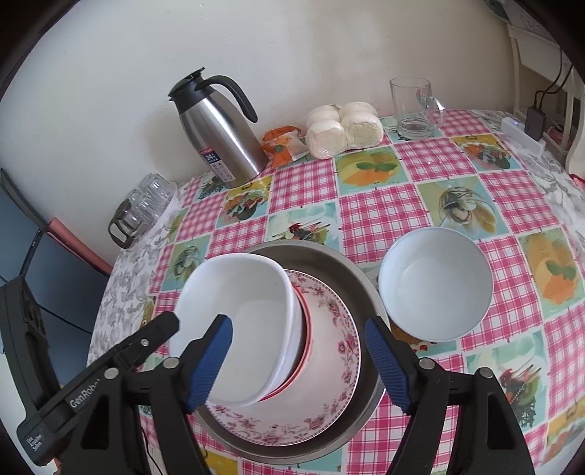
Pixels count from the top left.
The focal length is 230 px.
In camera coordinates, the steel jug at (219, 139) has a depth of 0.383 m.
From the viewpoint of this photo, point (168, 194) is 0.587 m away.
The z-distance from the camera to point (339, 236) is 0.303 m.
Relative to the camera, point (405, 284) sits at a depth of 0.209 m.
